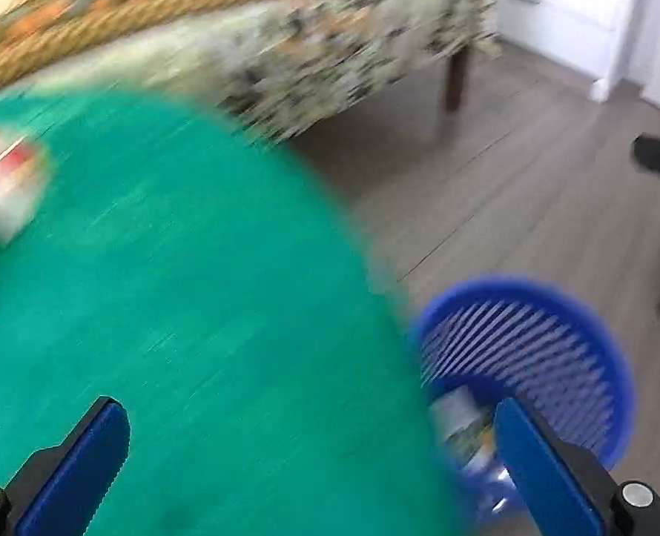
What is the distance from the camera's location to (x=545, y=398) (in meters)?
0.538

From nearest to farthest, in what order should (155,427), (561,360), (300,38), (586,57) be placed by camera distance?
(155,427), (561,360), (300,38), (586,57)

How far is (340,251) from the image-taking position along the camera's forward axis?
8.06 inches

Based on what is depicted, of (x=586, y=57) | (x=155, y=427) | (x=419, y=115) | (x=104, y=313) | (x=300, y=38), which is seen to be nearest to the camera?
(x=155, y=427)

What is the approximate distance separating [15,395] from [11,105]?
1.054 feet

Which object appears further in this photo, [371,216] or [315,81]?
[371,216]

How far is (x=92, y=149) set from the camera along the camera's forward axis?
263mm

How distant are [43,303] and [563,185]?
3.887 feet

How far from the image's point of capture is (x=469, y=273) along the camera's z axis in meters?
0.848

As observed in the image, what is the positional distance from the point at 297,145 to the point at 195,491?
3.465ft

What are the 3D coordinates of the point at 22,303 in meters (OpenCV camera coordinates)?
(-0.140, 0.016, 0.173)

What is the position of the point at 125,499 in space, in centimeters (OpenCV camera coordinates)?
(-6.5, 7.4, 12.2)

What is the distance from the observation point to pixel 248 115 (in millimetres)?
674

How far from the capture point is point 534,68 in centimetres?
162.9

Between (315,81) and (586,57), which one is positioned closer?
(315,81)

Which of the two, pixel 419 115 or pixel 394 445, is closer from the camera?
pixel 394 445

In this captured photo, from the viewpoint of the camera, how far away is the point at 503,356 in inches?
22.08

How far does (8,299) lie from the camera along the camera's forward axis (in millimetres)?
175

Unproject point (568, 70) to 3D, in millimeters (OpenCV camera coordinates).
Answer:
(967, -800, 1532)

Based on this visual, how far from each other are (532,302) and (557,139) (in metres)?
0.977

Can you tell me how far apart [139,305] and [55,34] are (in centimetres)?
46.7

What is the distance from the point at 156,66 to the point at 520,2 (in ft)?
5.315

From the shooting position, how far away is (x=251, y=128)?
0.695 meters
